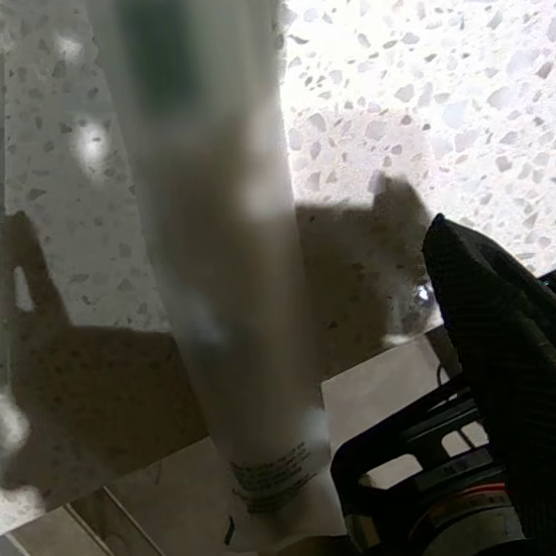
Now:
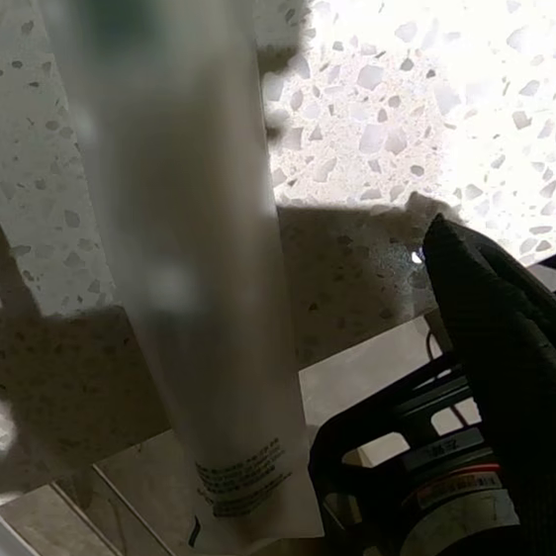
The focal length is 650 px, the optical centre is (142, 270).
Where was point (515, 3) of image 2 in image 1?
[493, 70]
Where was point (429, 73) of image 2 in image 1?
[425, 126]
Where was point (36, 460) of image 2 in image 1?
[85, 467]
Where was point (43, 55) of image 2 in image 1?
[105, 115]
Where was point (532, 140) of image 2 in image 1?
[513, 181]
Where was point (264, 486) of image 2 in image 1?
[293, 484]
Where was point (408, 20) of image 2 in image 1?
[406, 84]
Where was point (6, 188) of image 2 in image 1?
[69, 225]
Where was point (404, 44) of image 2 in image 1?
[403, 103]
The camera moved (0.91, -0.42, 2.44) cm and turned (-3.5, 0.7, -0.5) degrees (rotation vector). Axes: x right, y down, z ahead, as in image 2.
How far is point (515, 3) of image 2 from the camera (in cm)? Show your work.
Same point in image 1: (493, 70)
Lens distortion: small
Corrected for the turn = (493, 70) rotated by (3.5, -0.7, 0.5) degrees = (492, 30)
Shift in y = 30 - 3 = 27 px
Pixels from centre = 30 - 270 = -240 px
Depth = (focal length * move down - pixels from centre * move ahead) / shift = (650 * (-0.42) - (-240) * 2.44) / 27 = (-273 - (-585.6)) / 27 = 312.6 / 27 = 11.6 cm
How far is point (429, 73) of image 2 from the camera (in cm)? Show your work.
Same point in image 1: (425, 126)
Lens distortion: small
Corrected for the turn = (425, 126) rotated by (3.5, -0.7, 0.5) degrees = (421, 87)
Shift in y = 87 - 73 = 14 px
Pixels from centre = 87 - 270 = -183 px
Depth = (focal length * move down - pixels from centre * move ahead) / shift = (650 * (-0.42) - (-183) * 2.44) / 14 = (-273 - (-446.52)) / 14 = 173.52 / 14 = 12.4 cm
